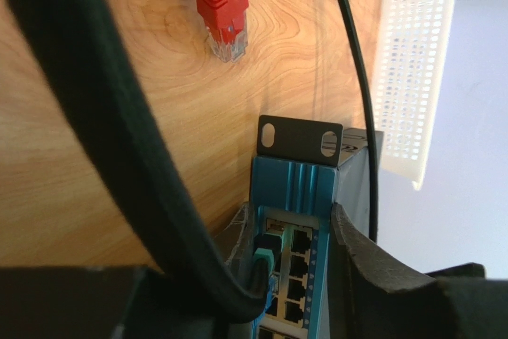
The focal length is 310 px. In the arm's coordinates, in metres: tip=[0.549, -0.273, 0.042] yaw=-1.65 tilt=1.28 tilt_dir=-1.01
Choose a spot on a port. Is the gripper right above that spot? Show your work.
Port: at (300, 244)
Going straight down, the gripper lands at: (293, 211)
Gap right in the picture ≈ -0.003 m
Gap up in the picture ≈ -0.016 m
Picture right, in the arm's axes = (cos(yaw), sin(yaw)) = (cos(-1.65), sin(-1.65)) = (-0.079, -0.997)
Picture up, in the arm's axes = (-sin(yaw), cos(yaw)) = (0.997, -0.079)
Move = gap right · picture right + gap up · picture up = -0.003 · (-0.079, -0.997) + (-0.016) · (0.997, -0.079) = (-0.016, 0.004) m
Target = tip + move = (0.549, -0.273) + (-0.016, 0.004) = (0.533, -0.269) m
Distance to move = √((-0.016)² + 0.004²) = 0.016 m
Lined up (within 0.02 m)? 0.016 < 0.02, so yes
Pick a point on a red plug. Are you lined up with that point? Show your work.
Red plug: at (227, 20)
Going straight down, the gripper lands at: (293, 211)
Gap right in the picture ≈ -0.044 m
Gap up in the picture ≈ 0.078 m
Picture right, in the arm's axes = (cos(yaw), sin(yaw)) = (cos(-1.65), sin(-1.65)) = (-0.079, -0.997)
Picture up, in the arm's axes = (-sin(yaw), cos(yaw)) = (0.997, -0.079)
Move = gap right · picture right + gap up · picture up = -0.044 · (-0.079, -0.997) + 0.078 · (0.997, -0.079) = (0.081, 0.038) m
Target = tip + move = (0.549, -0.273) + (0.081, 0.038) = (0.630, -0.235) m
Distance to move = √(0.081² + 0.038²) = 0.089 m
Lined up (within 0.02 m)? 0.089 ≥ 0.02, so no
